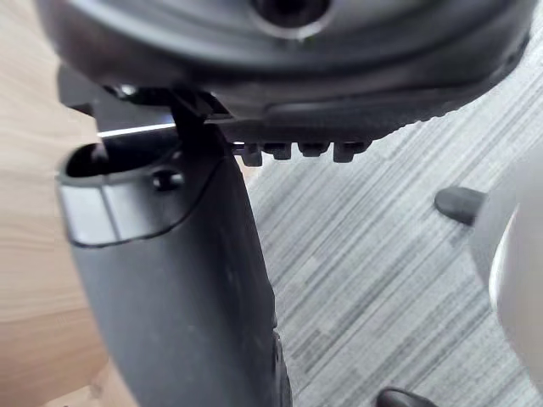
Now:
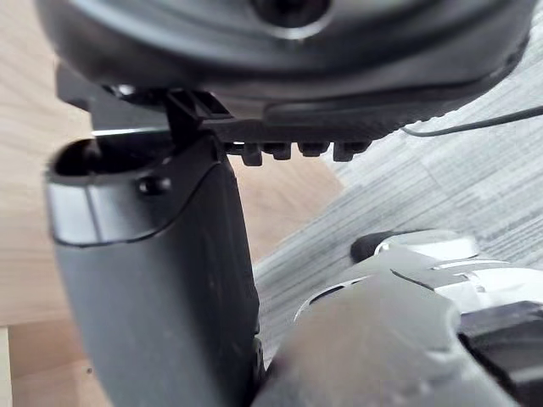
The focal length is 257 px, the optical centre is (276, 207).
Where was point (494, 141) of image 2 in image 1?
hidden
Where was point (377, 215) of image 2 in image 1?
[301, 172]
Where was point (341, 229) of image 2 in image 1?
[276, 194]
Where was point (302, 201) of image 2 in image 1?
hidden
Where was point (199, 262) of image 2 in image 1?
on the gripper
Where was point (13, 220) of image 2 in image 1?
out of view
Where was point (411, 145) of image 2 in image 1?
hidden
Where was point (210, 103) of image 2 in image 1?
on the gripper
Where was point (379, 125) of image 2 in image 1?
on the gripper
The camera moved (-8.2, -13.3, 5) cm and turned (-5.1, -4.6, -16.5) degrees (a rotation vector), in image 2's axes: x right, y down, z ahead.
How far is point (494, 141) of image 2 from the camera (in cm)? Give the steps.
Match in image 1: hidden, so can't triangulate
Depth by eye: about 51.2 cm
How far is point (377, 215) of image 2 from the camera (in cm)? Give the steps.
Match in image 1: (301, 172)
Lens distortion: small
Without the rotation = (301, 172) rotated by (5.1, 4.6, 16.5) degrees = (335, 160)
Disparity in y = 160 - 215 = -55 px
Pixels from centre = 160 - 207 = -47 px
Depth = (focal length * move down - pixels from centre * move ahead) / disparity = (257 * (-13.3) - (-47) * 5) / (-55) = (-3418.1 - (-235)) / (-55) = -3183.1 / (-55) = 57.9 cm
